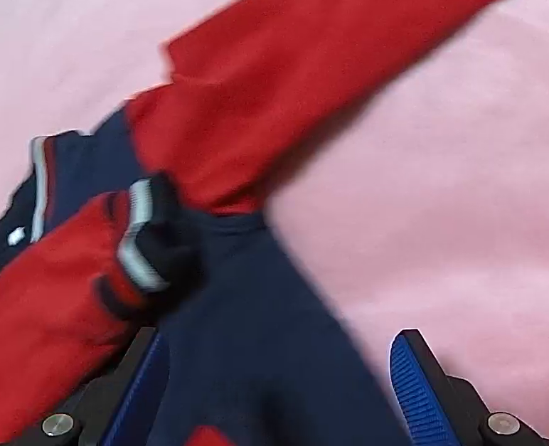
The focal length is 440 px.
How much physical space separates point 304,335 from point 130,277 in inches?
3.12

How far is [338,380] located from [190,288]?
3.06 inches

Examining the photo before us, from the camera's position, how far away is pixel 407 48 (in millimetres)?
190

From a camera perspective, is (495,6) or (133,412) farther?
(495,6)

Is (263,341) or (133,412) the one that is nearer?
(133,412)

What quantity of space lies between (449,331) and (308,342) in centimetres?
5.2

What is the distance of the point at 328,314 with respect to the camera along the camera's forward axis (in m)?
0.16

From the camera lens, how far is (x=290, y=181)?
19.3 cm

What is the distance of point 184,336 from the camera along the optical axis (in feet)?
0.59

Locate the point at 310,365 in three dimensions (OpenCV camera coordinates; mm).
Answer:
(13, 52, 154)

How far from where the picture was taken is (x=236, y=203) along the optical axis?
0.20 meters

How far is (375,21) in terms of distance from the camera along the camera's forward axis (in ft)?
0.65

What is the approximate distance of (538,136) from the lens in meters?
0.15

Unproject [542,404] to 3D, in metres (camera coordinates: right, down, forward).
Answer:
(0.088, 0.059, 0.113)

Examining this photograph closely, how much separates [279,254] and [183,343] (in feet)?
0.19

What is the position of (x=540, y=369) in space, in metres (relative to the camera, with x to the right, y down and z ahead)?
(0.088, 0.048, 0.119)

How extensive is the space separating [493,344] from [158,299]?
139mm

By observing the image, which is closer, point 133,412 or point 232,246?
point 133,412

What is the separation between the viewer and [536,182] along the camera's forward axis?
0.14 metres

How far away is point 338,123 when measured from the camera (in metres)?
0.20

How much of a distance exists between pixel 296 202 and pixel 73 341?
13.0cm
